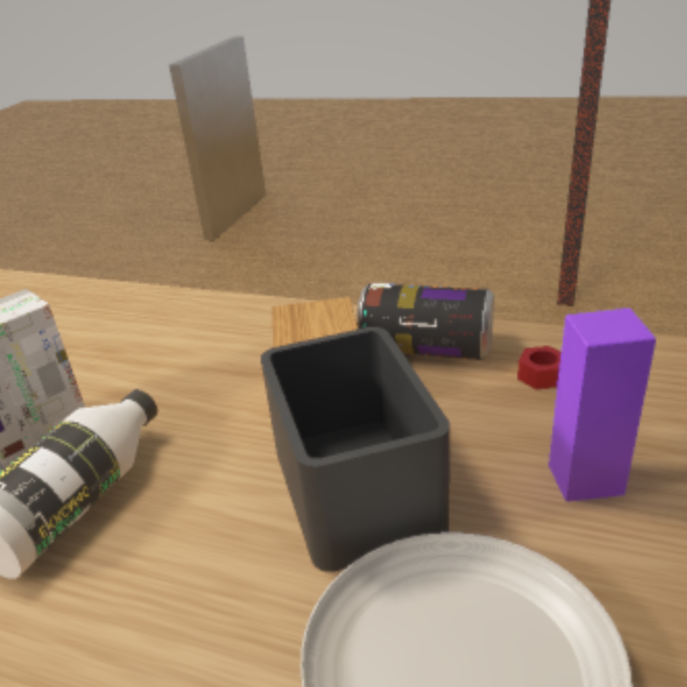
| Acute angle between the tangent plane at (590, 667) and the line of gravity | 68° |
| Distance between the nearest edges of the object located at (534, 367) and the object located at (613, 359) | 100 mm |
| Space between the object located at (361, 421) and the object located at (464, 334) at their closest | 89 mm |
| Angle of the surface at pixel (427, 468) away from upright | 0° |
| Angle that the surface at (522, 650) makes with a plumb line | 90° |
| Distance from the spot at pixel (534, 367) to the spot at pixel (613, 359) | 178 mm |
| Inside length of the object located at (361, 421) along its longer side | 134 mm |
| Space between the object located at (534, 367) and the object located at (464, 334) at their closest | 31 mm |
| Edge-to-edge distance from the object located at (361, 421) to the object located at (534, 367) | 131 mm |
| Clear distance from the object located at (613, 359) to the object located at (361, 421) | 89 mm |
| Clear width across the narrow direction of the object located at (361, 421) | 87 mm |
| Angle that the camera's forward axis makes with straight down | 59° |
